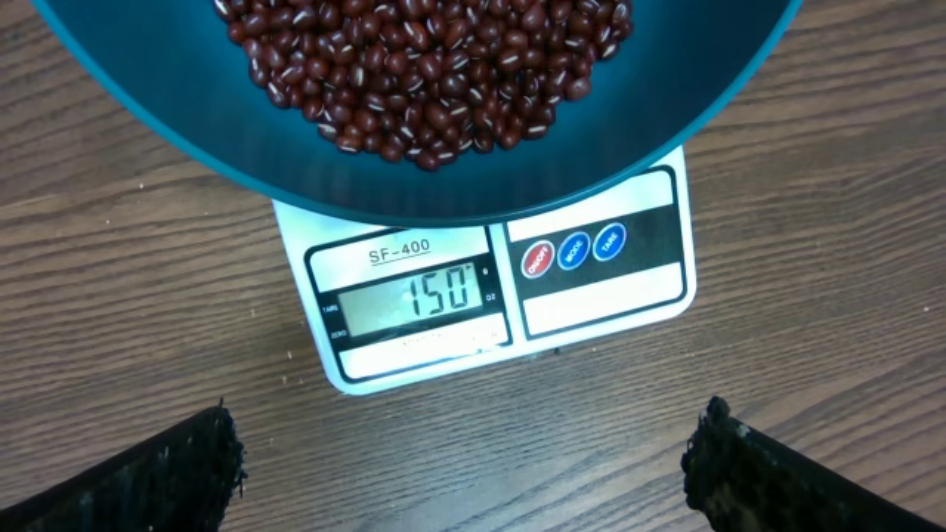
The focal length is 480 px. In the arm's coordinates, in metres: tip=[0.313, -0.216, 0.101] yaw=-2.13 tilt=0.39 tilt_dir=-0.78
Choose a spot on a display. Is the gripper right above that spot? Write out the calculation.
Display: at (432, 294)
Where the gripper would land: (451, 334)
Offset right in the picture ≈ -0.008 m
Offset up in the picture ≈ 0.016 m
Picture right, in the arm's axes = (cos(yaw), sin(yaw)) = (cos(-2.13), sin(-2.13)) = (-0.531, -0.848)
Picture up, in the arm's axes = (-sin(yaw), cos(yaw)) = (0.848, -0.531)
Move = offset right × picture right + offset up × picture up = -0.008 × (-0.531, -0.848) + 0.016 × (0.848, -0.531) = (0.018, -0.002) m
New position = tip + move = (0.313, -0.216) + (0.018, -0.002) = (0.331, -0.218) m
Length of the move = √(0.018² + (-0.002)²) = 0.018 m
Lined up (within 0.02 m)? 0.018 < 0.02, so yes
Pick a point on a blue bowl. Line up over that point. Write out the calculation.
Blue bowl: at (152, 46)
Where the gripper would land: (451, 334)
Offset right in the picture ≈ -0.072 m
Offset up in the picture ≈ 0.083 m
Picture right, in the arm's axes = (cos(yaw), sin(yaw)) = (cos(-2.13), sin(-2.13)) = (-0.531, -0.848)
Picture up, in the arm's axes = (-sin(yaw), cos(yaw)) = (0.848, -0.531)
Move = offset right × picture right + offset up × picture up = -0.072 × (-0.531, -0.848) + 0.083 × (0.848, -0.531) = (0.109, 0.017) m
New position = tip + move = (0.313, -0.216) + (0.109, 0.017) = (0.422, -0.199) m
Length of the move = √(0.109² + 0.017²) = 0.110 m
Lined up before the move (within 0.02 m)? 0.110 ≥ 0.02, so no
